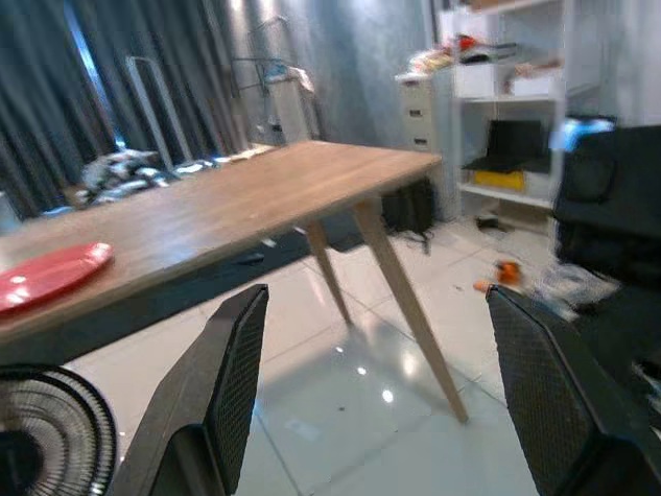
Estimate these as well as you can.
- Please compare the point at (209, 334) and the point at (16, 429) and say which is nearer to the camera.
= point at (209, 334)
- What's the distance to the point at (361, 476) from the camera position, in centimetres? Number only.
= 91.7
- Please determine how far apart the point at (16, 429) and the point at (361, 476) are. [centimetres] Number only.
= 64.5
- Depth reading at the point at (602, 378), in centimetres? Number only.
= 7.2
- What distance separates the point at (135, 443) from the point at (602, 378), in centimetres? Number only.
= 7.9
